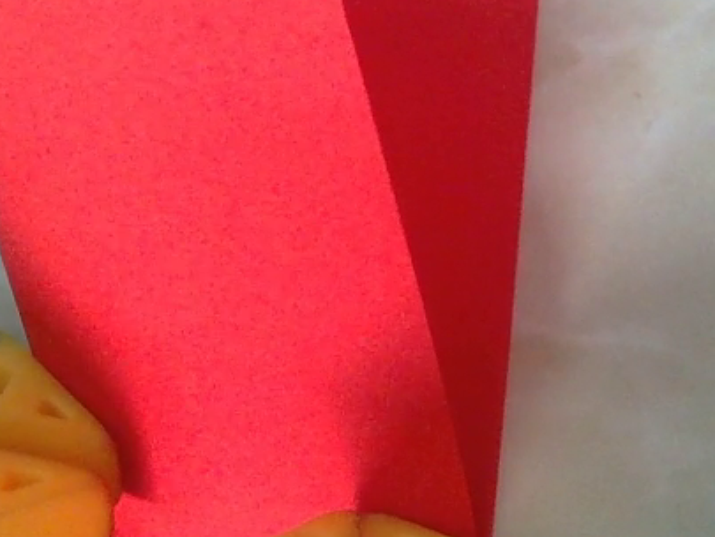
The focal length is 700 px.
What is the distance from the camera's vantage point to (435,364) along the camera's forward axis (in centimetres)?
8.1

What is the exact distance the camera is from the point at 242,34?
0.291 ft

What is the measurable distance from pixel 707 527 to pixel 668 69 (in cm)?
4.4

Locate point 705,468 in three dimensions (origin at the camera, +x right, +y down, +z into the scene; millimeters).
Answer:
(34, 19, 66)

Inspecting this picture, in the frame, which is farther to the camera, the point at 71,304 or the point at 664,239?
the point at 71,304

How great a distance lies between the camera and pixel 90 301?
0.389 ft

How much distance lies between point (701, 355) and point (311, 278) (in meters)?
0.05

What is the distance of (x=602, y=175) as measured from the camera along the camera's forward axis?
0.07 m

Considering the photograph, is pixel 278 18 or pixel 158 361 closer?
pixel 278 18

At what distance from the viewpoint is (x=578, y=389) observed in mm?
73

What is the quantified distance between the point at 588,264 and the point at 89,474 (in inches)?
3.49

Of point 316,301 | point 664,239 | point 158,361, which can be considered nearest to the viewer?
point 664,239

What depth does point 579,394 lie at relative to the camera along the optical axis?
0.07 metres

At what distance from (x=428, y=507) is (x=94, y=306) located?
2.65 inches

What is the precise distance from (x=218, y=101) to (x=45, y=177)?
0.04 m

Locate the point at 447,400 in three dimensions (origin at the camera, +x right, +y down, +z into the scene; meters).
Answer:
(0.011, 0.015, 0.081)

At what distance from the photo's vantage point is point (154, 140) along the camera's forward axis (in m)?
0.10

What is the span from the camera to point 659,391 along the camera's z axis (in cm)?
6.8

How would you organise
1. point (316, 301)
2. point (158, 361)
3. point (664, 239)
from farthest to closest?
point (158, 361), point (316, 301), point (664, 239)

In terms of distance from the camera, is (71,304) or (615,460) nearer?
(615,460)

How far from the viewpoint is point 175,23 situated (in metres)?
0.09

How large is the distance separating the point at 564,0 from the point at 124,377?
0.09 m

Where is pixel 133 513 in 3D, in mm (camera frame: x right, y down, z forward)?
(-41, 44, 124)
